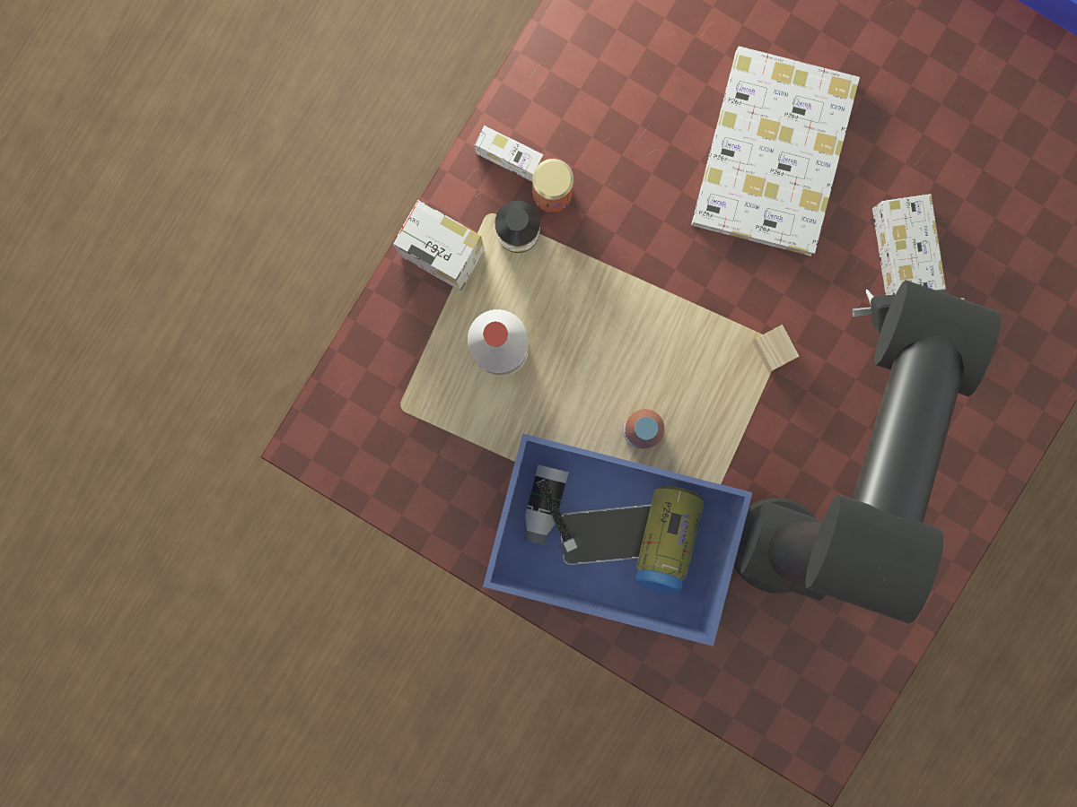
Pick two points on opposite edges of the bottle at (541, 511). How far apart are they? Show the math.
True size ≈ 10.1 cm
Endpoints: (534, 541), (553, 468)
Apparent size = √((553 - 534)² + (541 - 468)²) = 75 px
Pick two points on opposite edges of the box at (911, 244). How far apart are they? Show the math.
True size ≈ 7.9 cm
Endpoints: (878, 250), (938, 241)
Apparent size = √((938 - 878)² + (250 - 241)²) = 61 px
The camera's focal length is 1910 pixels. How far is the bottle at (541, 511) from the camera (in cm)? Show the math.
Depth = focal length · true size / apparent size = 1910 · 10.1 / 75 = 257.2 cm
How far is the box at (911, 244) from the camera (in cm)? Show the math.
Depth = focal length · true size / apparent size = 1910 · 7.9 / 61 = 247.4 cm
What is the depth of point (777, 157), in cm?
255.8
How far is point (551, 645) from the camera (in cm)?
340.0
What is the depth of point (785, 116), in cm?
256.0
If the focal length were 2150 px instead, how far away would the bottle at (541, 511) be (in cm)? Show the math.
Depth = focal length · true size / apparent size = 2150 · 10.1 / 75 = 289.5 cm
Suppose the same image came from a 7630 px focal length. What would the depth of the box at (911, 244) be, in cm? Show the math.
Depth = focal length · true size / apparent size = 7630 · 7.9 / 61 = 988.1 cm
